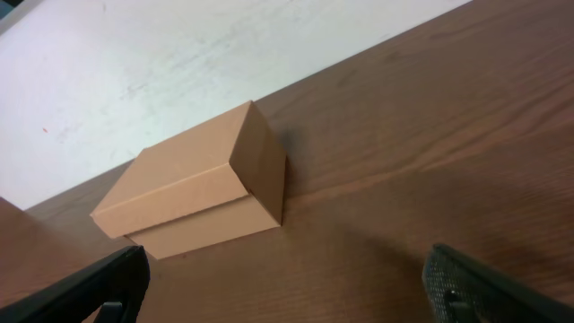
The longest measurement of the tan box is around 23.9cm.
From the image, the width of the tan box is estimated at 15.1cm.
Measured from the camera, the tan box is 29.4cm away.
